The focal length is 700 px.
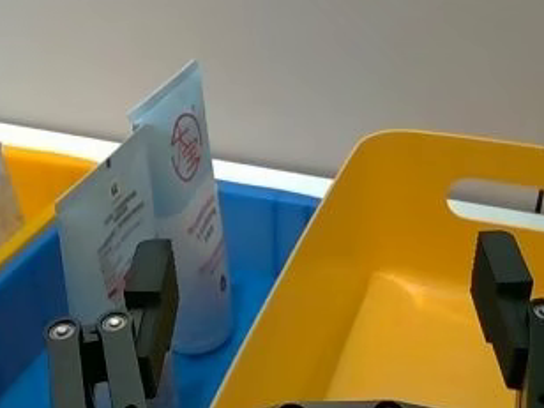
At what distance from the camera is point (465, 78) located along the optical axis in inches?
20.79

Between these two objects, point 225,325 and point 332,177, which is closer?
point 225,325

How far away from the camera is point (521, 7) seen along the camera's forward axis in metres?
0.48

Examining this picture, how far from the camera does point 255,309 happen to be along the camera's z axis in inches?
18.56

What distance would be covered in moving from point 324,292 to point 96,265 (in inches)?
5.34

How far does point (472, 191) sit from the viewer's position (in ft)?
1.88

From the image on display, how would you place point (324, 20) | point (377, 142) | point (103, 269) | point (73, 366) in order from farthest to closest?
point (324, 20)
point (377, 142)
point (103, 269)
point (73, 366)

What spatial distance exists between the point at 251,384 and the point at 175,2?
0.39 meters

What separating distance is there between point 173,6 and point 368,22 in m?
0.17

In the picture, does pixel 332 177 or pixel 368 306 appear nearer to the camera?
pixel 368 306

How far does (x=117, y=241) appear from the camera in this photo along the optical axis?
32.0 cm

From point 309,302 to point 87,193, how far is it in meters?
0.13

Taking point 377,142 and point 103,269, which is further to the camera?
point 377,142

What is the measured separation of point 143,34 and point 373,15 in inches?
8.42

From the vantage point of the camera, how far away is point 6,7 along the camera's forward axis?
2.165 ft

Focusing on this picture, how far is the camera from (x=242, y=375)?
11.20 inches

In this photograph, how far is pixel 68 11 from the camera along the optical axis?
2.092ft

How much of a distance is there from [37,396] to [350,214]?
213 mm

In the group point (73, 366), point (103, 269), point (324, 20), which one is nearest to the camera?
point (73, 366)

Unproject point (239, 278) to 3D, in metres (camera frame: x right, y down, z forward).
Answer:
(-0.023, 0.053, 0.505)

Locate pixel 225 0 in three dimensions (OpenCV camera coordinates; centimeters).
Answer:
(-3.8, -16.9, 57.1)

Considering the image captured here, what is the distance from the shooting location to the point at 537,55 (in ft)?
1.63

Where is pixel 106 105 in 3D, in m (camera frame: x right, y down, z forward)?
(-0.161, -0.098, 0.685)
